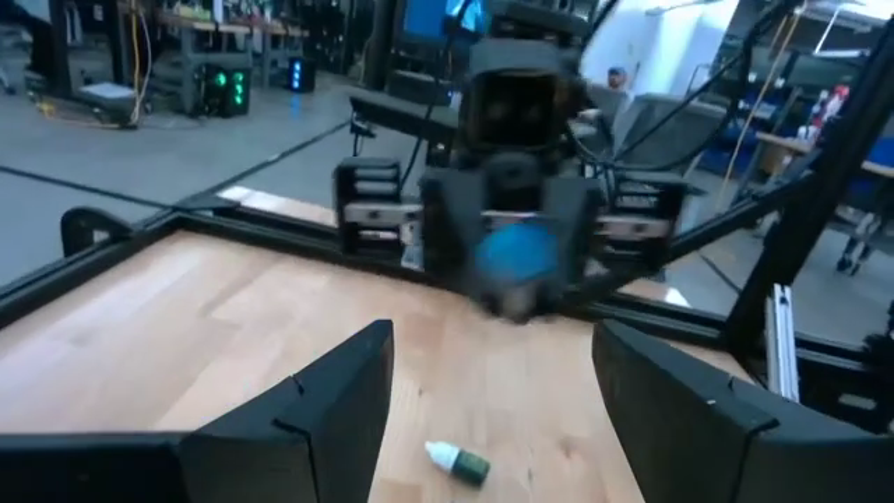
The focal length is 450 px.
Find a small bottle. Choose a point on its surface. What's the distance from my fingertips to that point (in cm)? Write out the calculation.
Where the fingertips would meet: at (492, 335), depth ≈ 11.0 cm
Small bottle: at (457, 463), depth ≈ 31.8 cm
Ahead = object depth − fingertip depth = 31.8 − 11.0 = 20.8 cm
Right of the fingertips ≈ -0.5 cm
Down from the fingertips ≈ 12.7 cm
Distance = √(ahead² + right² + down²) = √(20.8² + (-0.5)² + 12.7²) = 24.4 cm
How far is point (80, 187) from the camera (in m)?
2.47
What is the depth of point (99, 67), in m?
3.82
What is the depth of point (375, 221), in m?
0.25
